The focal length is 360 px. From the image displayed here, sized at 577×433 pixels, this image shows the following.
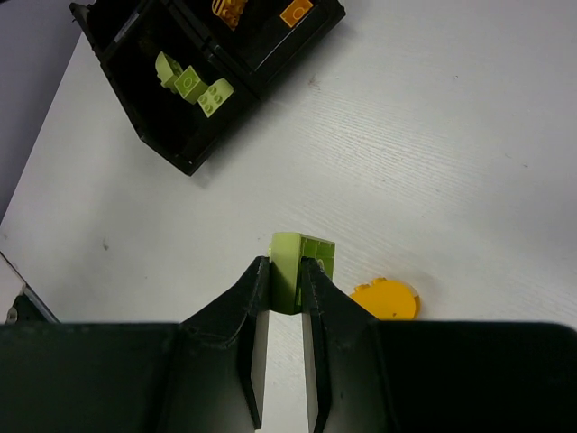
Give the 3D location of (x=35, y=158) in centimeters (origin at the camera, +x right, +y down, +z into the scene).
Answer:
(-44.2, -10.0, 62.1)

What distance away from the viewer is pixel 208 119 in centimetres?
38.2

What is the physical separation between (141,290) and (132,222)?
9.4 cm

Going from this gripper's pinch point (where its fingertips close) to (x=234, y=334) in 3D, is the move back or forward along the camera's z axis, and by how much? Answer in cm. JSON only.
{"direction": "back", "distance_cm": 7.9}

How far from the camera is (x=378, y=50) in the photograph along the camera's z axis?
35.3 centimetres

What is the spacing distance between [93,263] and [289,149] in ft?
1.097

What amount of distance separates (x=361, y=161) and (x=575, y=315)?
205 millimetres

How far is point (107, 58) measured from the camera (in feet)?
1.391

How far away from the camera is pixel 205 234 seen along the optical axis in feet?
1.367

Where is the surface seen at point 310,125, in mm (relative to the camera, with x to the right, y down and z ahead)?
(27, -94, 375)

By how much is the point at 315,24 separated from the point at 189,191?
23.4cm

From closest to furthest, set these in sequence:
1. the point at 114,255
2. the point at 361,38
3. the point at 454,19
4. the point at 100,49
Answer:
the point at 454,19 → the point at 361,38 → the point at 100,49 → the point at 114,255

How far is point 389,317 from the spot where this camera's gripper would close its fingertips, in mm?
168

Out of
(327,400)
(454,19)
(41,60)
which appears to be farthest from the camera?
(41,60)

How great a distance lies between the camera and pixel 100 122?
21.52 inches

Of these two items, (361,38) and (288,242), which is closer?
(288,242)

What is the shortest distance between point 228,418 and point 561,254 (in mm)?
291

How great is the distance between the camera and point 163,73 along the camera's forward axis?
443mm

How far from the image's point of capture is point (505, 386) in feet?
0.098

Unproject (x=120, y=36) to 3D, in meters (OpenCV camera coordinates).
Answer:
(-0.197, -0.213, 0.420)

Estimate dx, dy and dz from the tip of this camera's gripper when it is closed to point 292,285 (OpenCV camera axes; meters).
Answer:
(0.003, 0.006, -0.012)

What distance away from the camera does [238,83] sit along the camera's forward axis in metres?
0.363

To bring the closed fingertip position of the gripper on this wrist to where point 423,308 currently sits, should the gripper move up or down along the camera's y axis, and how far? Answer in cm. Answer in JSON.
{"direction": "down", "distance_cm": 5.8}

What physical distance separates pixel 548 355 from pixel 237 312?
0.218 feet

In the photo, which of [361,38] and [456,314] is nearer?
[456,314]

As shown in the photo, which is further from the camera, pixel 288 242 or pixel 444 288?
pixel 444 288

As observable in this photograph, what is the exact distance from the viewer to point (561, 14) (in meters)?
0.284
